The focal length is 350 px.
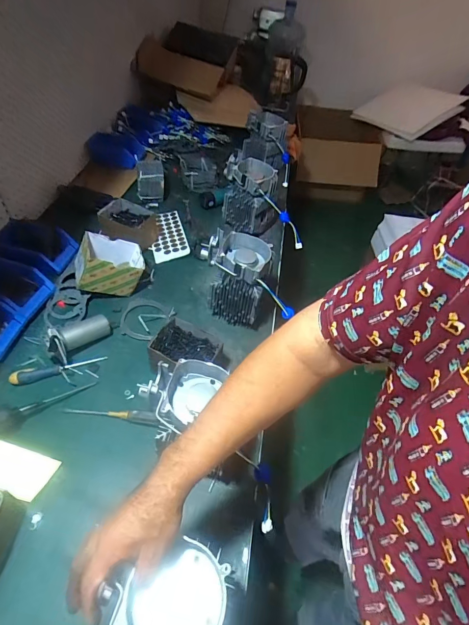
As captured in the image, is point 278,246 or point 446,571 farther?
point 278,246

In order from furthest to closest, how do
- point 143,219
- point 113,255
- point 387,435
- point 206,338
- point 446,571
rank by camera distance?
point 143,219 → point 113,255 → point 206,338 → point 387,435 → point 446,571

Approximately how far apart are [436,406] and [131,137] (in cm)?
135.1

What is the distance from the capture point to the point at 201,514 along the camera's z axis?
2.080ft

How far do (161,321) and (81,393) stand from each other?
0.809ft

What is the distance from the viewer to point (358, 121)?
7.222 ft

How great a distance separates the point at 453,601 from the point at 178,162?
130.0 cm

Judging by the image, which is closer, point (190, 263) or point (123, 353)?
point (123, 353)

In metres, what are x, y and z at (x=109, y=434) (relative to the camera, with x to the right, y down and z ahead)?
(-0.238, 0.232, 0.673)

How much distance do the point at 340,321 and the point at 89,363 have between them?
62.9 centimetres

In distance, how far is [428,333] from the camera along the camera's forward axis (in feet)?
0.802

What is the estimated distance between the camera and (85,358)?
2.598 feet

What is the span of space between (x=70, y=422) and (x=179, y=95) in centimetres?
132.1

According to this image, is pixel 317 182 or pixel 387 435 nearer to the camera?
pixel 387 435

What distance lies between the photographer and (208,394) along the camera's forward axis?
22.69 inches

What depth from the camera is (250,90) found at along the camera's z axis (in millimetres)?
1726

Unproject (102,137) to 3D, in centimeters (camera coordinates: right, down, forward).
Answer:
(-46.8, -61.9, 124.4)

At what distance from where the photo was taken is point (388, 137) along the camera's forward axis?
2.402 m

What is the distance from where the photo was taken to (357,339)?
0.317m

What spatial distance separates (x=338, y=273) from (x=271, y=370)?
1954 millimetres

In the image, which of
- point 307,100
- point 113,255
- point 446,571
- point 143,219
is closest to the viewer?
point 446,571

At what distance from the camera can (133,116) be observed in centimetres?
129.0

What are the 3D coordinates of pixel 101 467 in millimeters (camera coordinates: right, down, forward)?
(-243, 284, 645)
